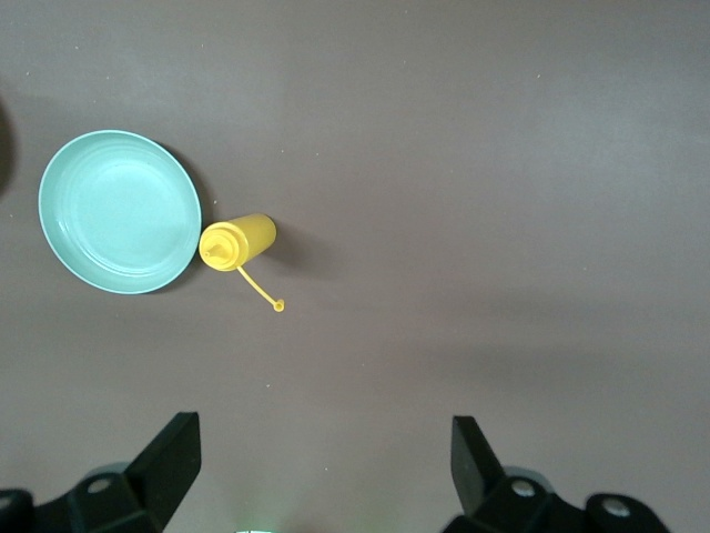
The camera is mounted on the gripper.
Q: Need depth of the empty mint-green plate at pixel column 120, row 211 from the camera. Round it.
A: Roughly 54 cm.
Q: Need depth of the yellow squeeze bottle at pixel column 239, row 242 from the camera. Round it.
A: Roughly 40 cm.
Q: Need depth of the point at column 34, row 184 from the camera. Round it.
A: Roughly 54 cm.
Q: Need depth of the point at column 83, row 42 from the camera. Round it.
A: Roughly 50 cm.
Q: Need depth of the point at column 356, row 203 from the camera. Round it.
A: Roughly 53 cm.
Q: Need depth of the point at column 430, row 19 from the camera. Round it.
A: Roughly 49 cm.
